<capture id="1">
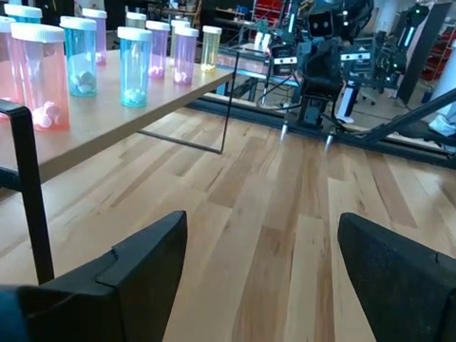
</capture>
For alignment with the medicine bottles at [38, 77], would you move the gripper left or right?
Left

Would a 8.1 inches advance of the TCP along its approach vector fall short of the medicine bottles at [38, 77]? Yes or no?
No

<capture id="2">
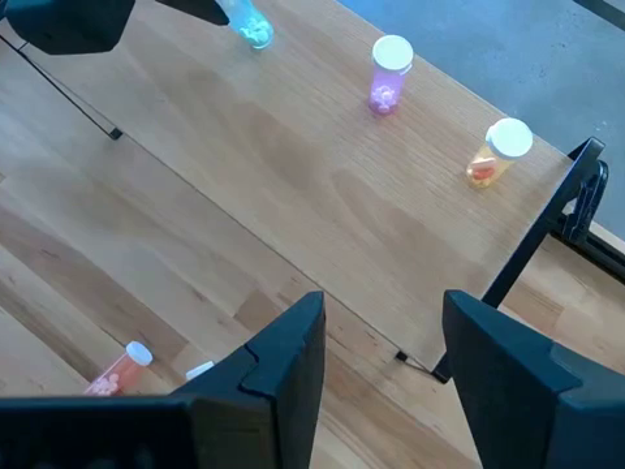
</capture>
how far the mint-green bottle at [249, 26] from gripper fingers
Around 11.6 inches

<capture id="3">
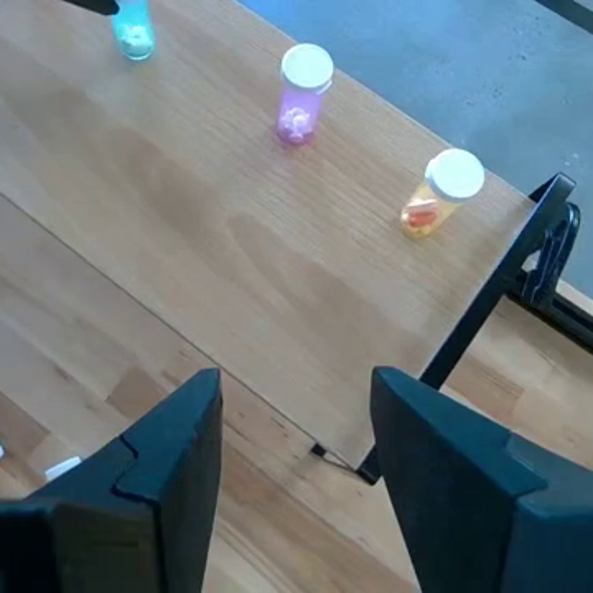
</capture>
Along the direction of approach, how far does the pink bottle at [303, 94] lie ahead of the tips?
Around 8.0 inches

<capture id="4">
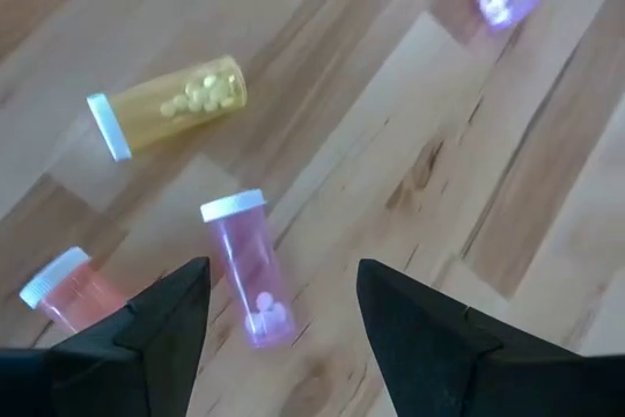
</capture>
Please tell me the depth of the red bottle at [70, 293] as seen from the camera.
Around 6.1 inches

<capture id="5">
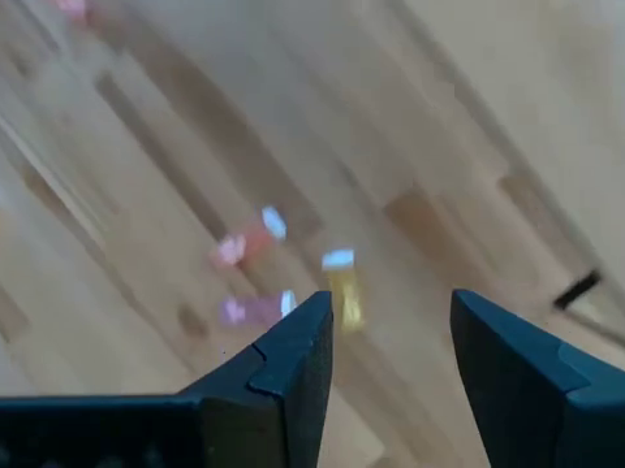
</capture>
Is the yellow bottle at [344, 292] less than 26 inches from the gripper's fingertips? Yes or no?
Yes

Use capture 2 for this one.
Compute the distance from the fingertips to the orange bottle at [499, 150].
Around 7.2 inches

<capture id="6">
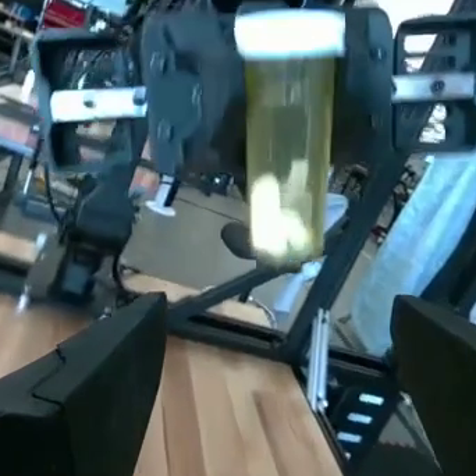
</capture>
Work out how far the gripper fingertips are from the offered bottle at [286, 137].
Around 2.3 inches

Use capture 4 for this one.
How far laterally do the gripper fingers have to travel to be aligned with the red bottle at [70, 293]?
Left 3.4 inches

